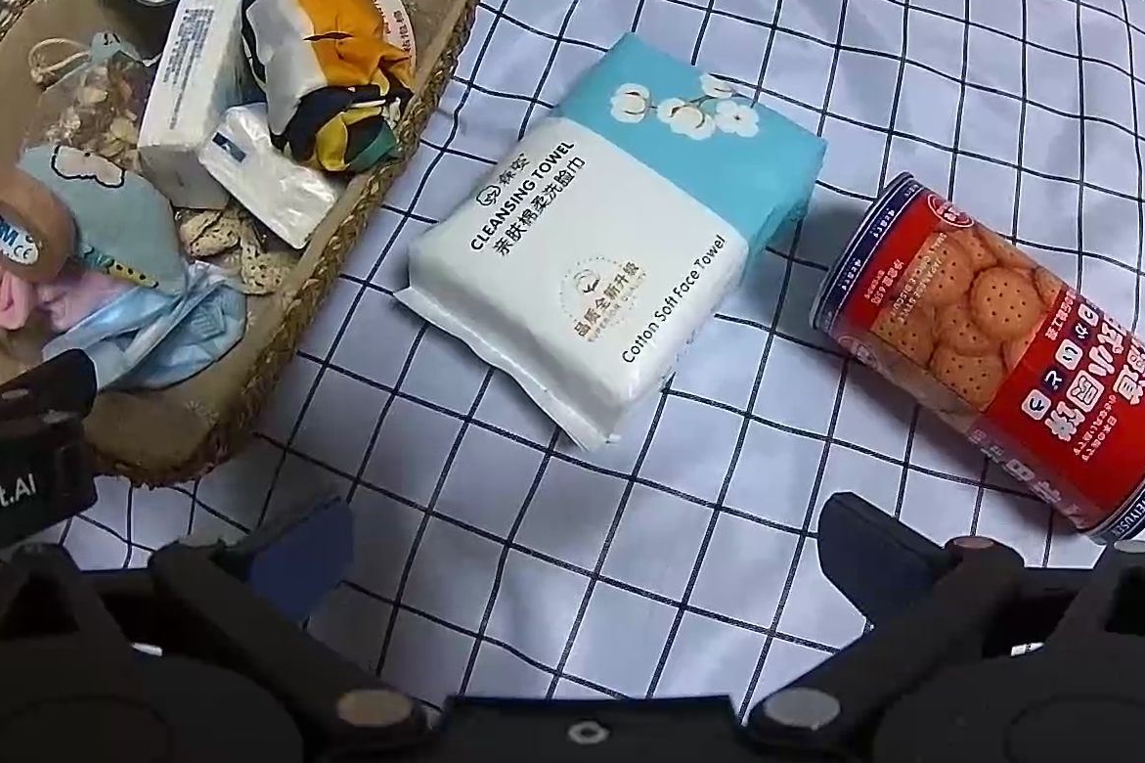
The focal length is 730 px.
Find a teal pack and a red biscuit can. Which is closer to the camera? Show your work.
Teal pack: pixel (732, 155), depth ≈ 27.0 cm
Red biscuit can: pixel (1048, 384), depth ≈ 21.1 cm
Depths: 21.1 < 27.0
Answer: red biscuit can
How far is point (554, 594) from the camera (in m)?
0.257
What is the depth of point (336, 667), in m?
0.067
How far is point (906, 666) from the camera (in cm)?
6.6
